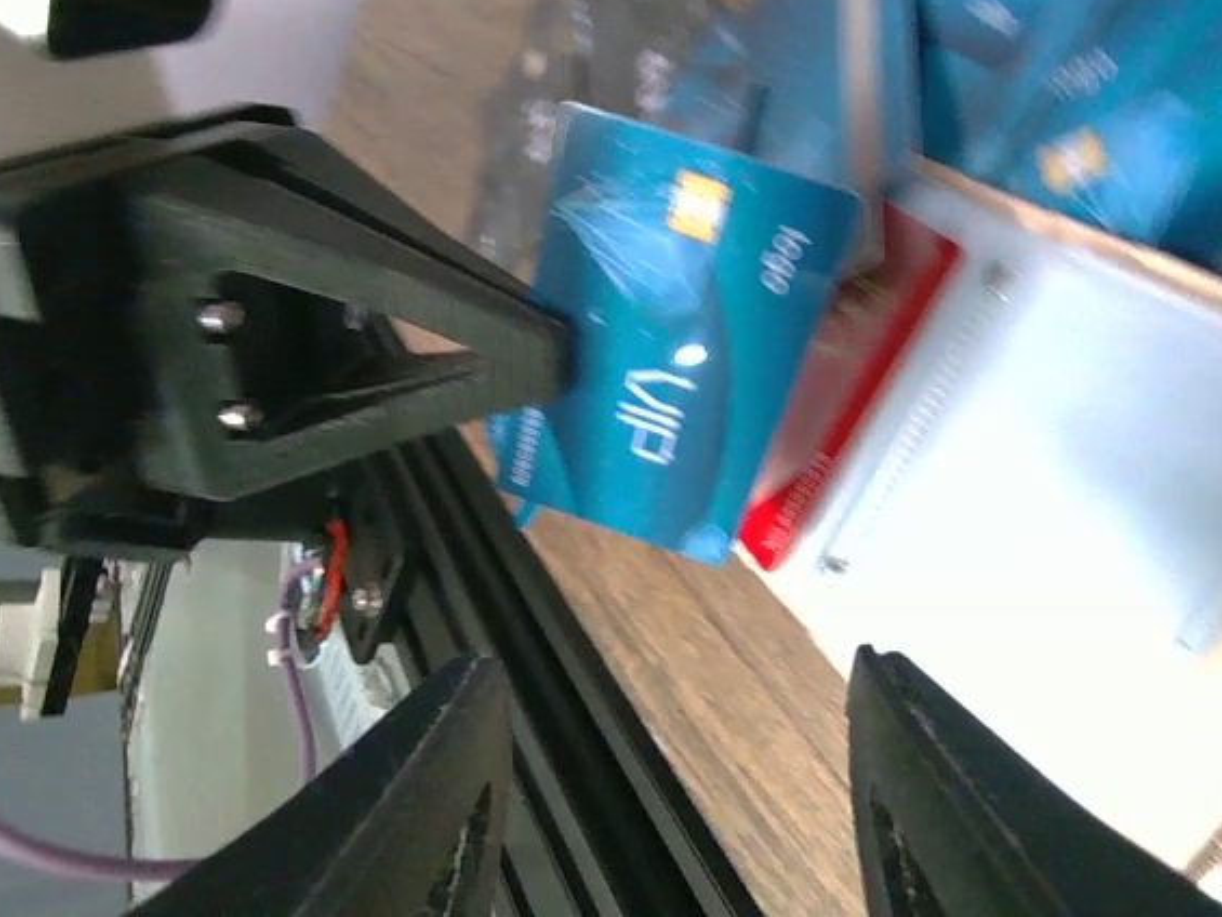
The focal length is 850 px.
What's the biggest dimension of the blue credit card seen at (x=691, y=258)? Measure in centimeters. Roughly is fine.
Answer: around 8 cm
6.8 cm wide hole, the blue credit card seen at (x=691, y=258) pass or not
(yes/no)
Answer: yes
How far back from the lens is the blue credit card seen at (x=691, y=258)? Measure in centimeters. Roughly is fine.
Answer: around 15 cm
